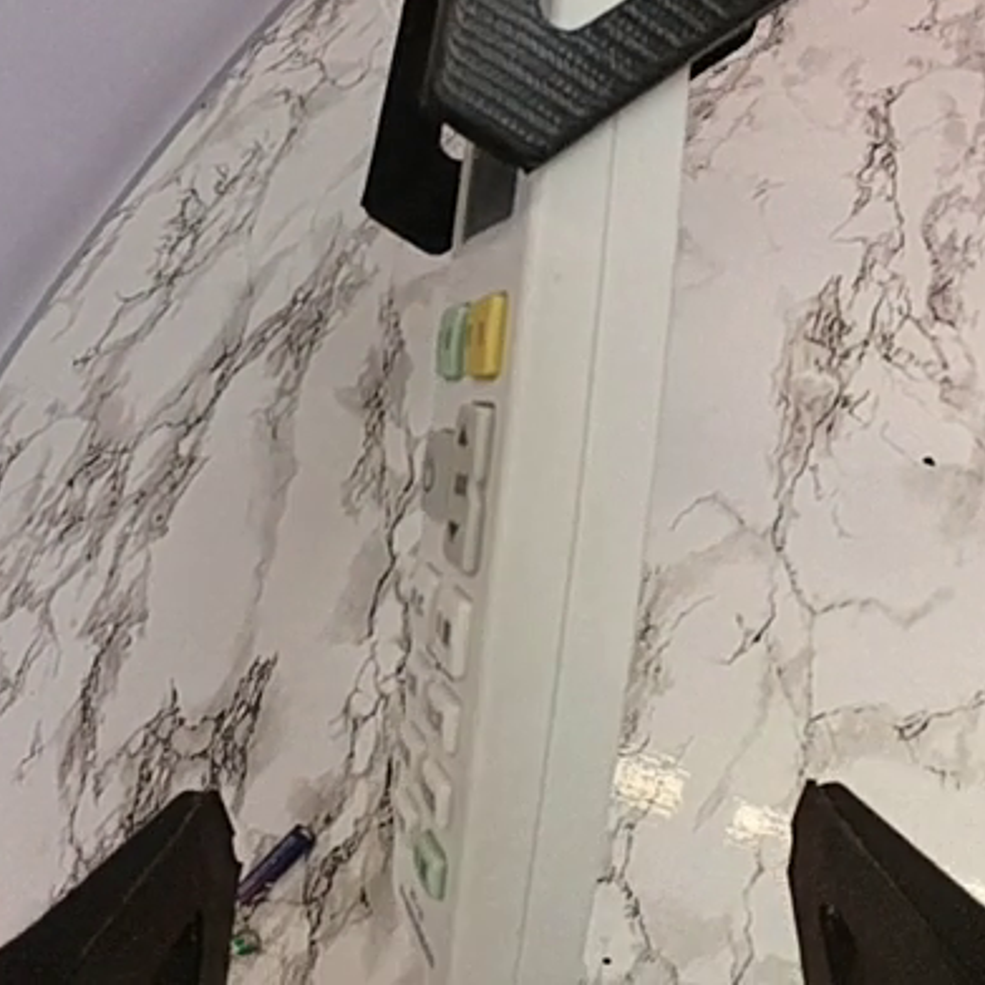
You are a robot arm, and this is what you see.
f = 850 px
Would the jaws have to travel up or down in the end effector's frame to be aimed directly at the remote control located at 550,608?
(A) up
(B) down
A
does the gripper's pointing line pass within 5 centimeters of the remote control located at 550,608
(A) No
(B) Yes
B
